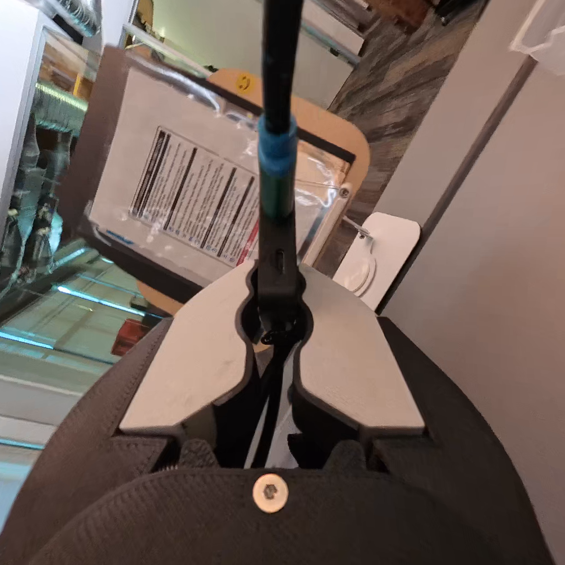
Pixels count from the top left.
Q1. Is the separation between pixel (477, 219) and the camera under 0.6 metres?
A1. Yes

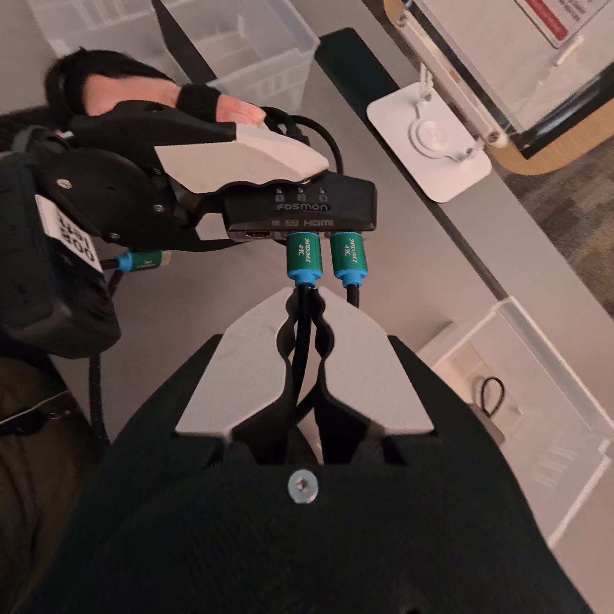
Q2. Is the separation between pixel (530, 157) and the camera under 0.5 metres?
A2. Yes

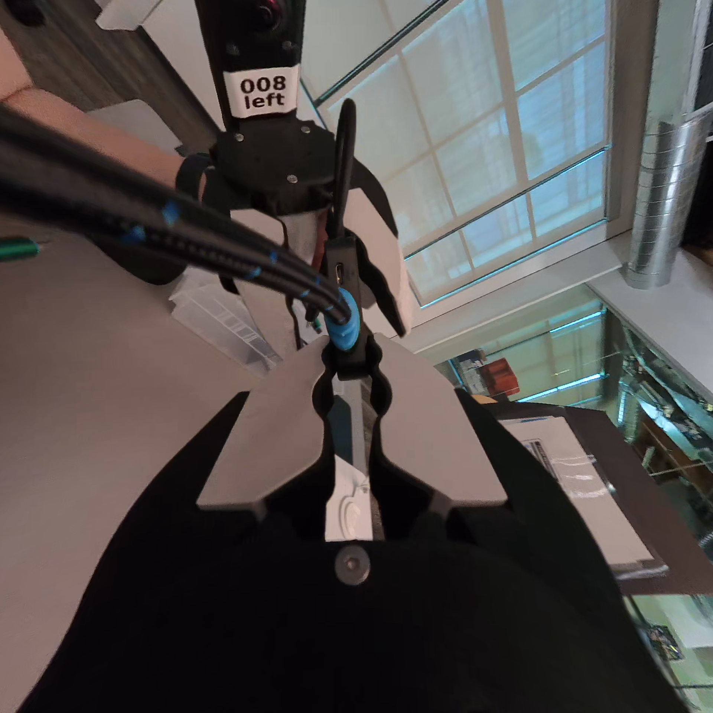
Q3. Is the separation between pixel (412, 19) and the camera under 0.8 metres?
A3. No

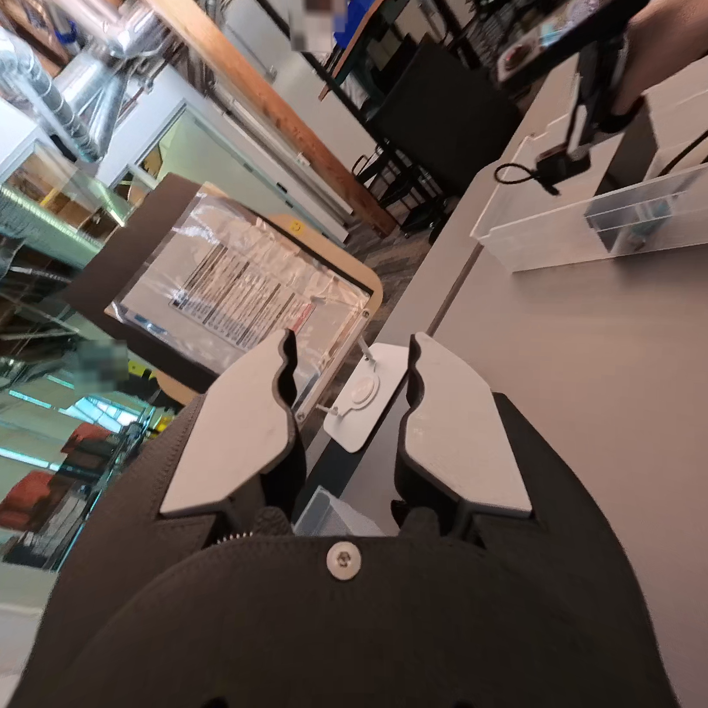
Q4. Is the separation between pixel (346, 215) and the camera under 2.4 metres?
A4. No

